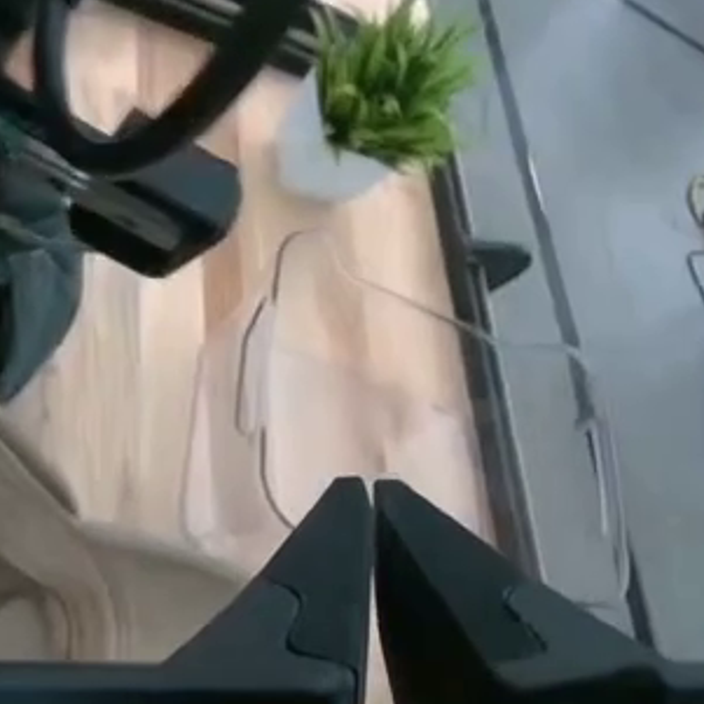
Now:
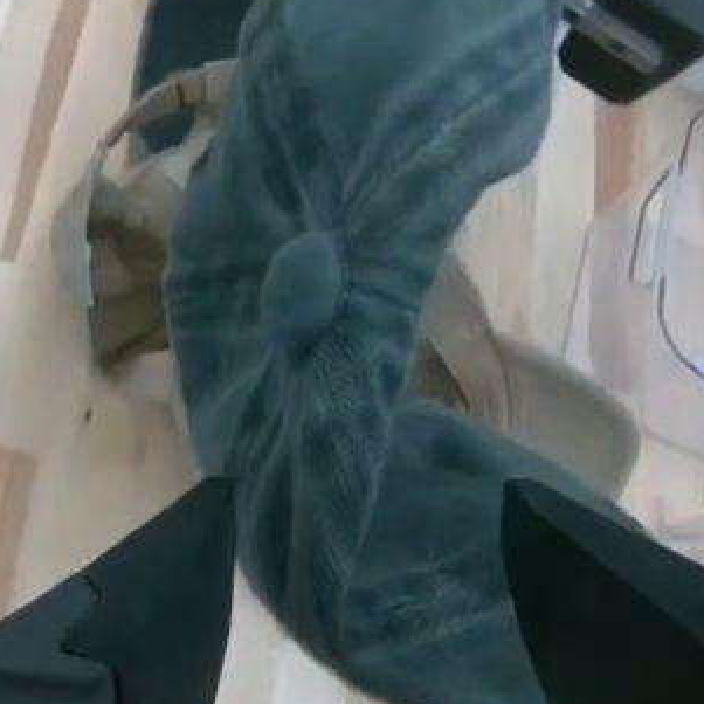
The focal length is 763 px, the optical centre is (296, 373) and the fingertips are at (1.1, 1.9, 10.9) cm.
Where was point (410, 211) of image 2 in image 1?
out of view
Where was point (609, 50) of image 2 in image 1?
[121, 224]
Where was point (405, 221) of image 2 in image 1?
out of view
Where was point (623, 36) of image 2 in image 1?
[131, 210]
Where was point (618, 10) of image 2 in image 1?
[122, 186]
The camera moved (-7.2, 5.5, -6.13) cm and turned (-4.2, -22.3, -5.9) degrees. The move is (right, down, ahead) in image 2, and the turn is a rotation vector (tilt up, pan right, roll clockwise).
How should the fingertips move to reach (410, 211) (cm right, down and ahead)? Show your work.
In image 1: out of view, so can't triangulate
Depth ≈ 11.3 cm
Right of the camera = (x - centre x) × depth / focal length = (410 - 296) × 11.3 / 763 = 1.7 cm
Down from the camera = (y - centre y) × depth / focal length = (211 - 373) × 11.3 / 763 = -2.4 cm
Offset = (right, down, depth) - fingertips = (1.7, -2.4, 11.3) - (1.1, 1.9, 10.9) = (0.6, -4.3, 0.4) cm
Between the fingers? no
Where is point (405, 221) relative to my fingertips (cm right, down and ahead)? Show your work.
In image 1: out of view, so can't triangulate
Depth ≈ 11.3 cm
Right of the camera = (x - centre x) × depth / focal length = (405 - 296) × 11.3 / 763 = 1.6 cm
Down from the camera = (y - centre y) × depth / focal length = (221 - 373) × 11.3 / 763 = -2.3 cm
Offset = (right, down, depth) - fingertips = (1.6, -2.3, 11.3) - (1.1, 1.9, 10.9) = (0.5, -4.2, 0.4) cm
Between the fingers? no
